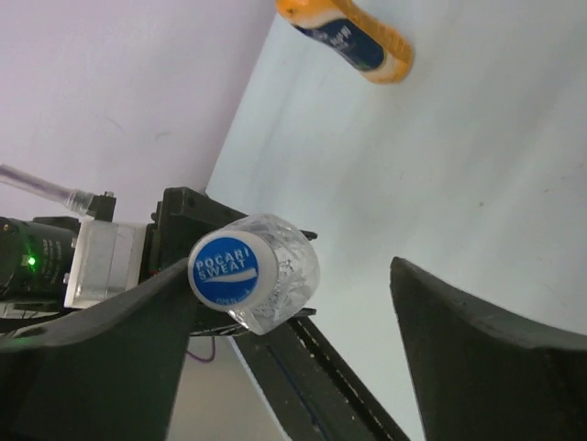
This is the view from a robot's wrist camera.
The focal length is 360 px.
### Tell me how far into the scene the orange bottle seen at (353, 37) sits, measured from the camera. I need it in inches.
That's 15.5in.

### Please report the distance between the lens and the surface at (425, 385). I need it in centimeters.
The camera is 11.0cm from the surface at (425, 385).

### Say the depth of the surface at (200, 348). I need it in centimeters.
Approximately 74.0cm.

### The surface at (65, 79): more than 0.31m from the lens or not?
Yes.

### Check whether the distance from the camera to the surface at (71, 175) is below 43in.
Yes.

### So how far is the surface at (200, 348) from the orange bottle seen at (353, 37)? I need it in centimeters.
Approximately 63.7cm.

